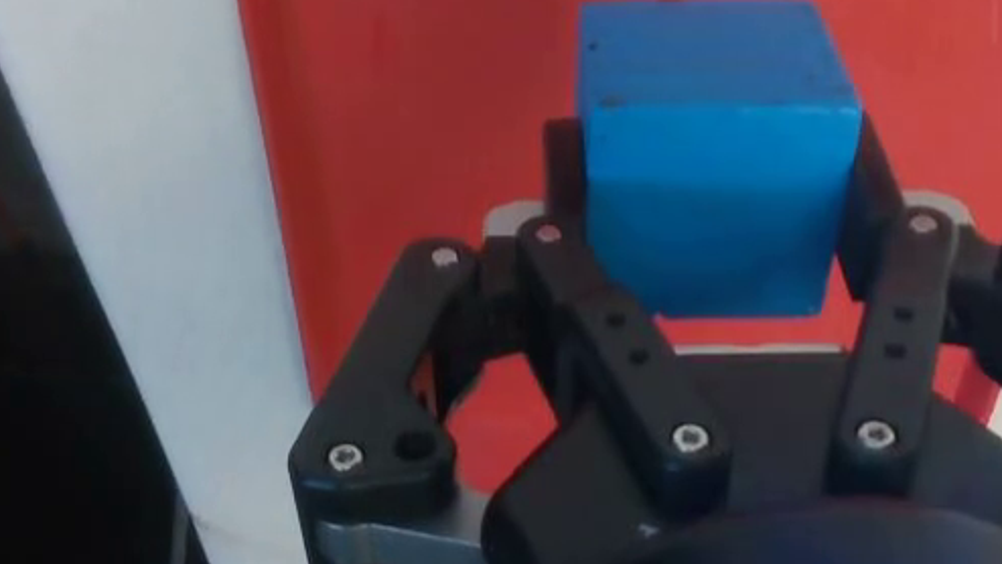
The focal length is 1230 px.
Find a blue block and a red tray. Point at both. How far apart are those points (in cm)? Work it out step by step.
Blue block: pixel (714, 151), depth ≈ 19.4 cm
Red tray: pixel (406, 45), depth ≈ 38.9 cm
Offset in the image plane ≈ 9.2 cm
Depth offset = 38.9 − 19.4 = 19.5 cm
Straight-line distance = √(offset in the image plane² + depth offset²) = √(9.2² + 19.5²) = 21.6 cm
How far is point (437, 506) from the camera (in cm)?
15.4
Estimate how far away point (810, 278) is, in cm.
21.1
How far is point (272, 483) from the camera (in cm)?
55.3
